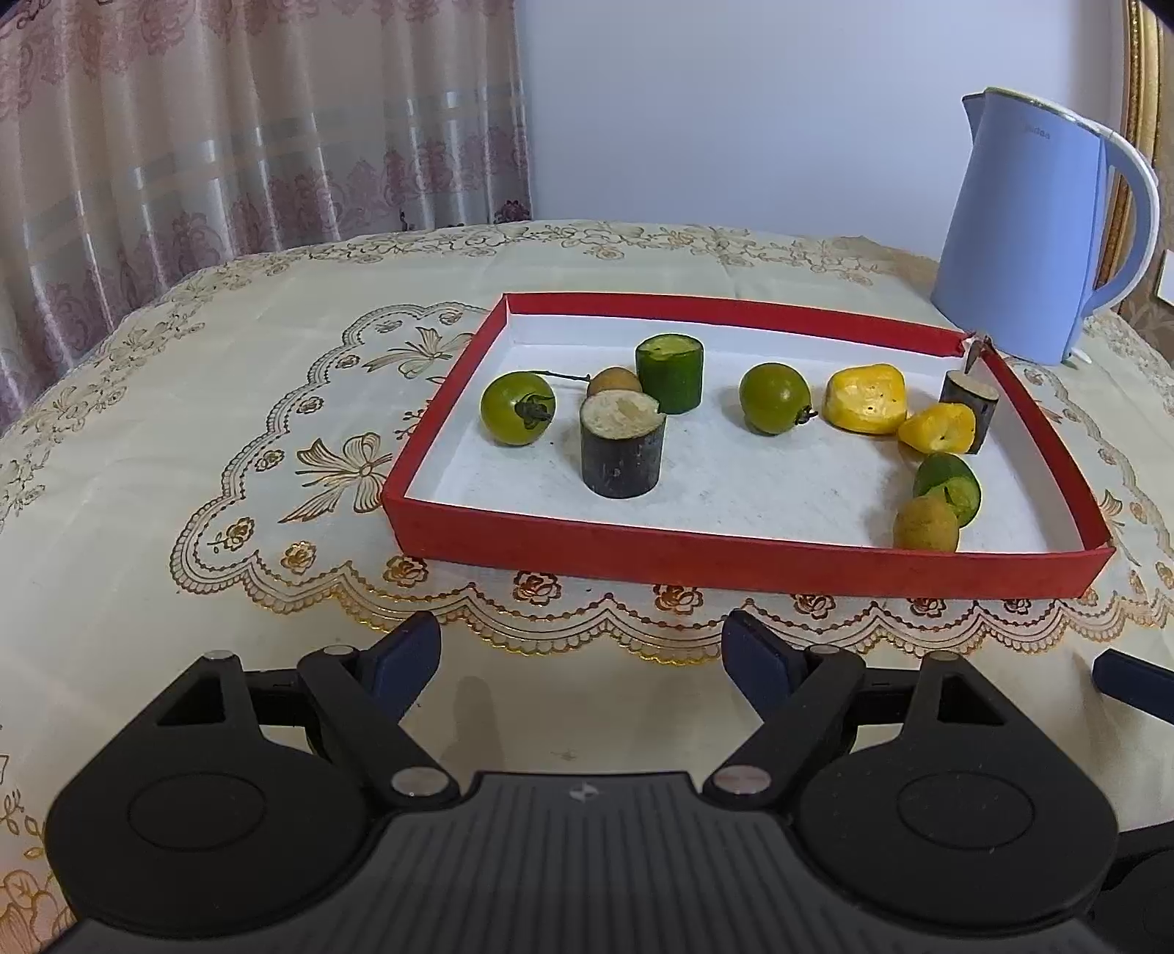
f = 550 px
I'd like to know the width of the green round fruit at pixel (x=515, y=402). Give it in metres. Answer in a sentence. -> The breadth of the green round fruit at pixel (x=515, y=402) is about 0.033 metres.
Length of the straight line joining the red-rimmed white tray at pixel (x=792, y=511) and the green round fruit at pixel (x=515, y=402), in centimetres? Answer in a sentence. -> distance from the red-rimmed white tray at pixel (x=792, y=511) to the green round fruit at pixel (x=515, y=402) is roughly 13.0 centimetres
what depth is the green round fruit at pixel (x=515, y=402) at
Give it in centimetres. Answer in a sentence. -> From the lens, the green round fruit at pixel (x=515, y=402) is about 24.0 centimetres away.
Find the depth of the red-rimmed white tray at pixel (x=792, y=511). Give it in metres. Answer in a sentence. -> From the lens, the red-rimmed white tray at pixel (x=792, y=511) is about 0.225 metres away.
